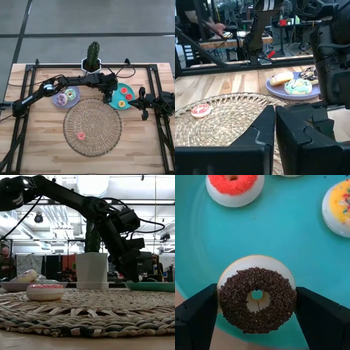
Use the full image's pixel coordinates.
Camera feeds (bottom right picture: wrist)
Prompt: does the teal plate at pixel (187, 238) fall within 30 mm of gripper tips
Yes or no?
Response: no

Prompt: Where is the red donut at pixel (231, 186) relative to my fingertips, in my own frame (millimeters)? No need to be exact.
Response: left: 19 mm / up: 70 mm / forward: 39 mm

